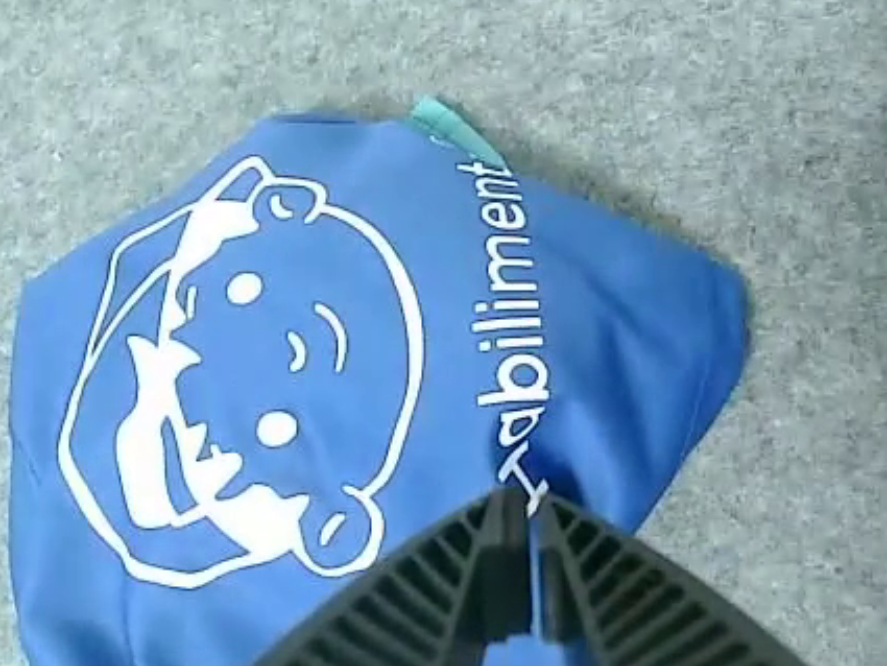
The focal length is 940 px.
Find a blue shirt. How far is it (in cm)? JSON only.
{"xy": [337, 374], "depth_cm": 26.9}
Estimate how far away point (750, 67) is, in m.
0.33
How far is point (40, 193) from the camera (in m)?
0.39
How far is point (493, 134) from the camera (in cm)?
34.5
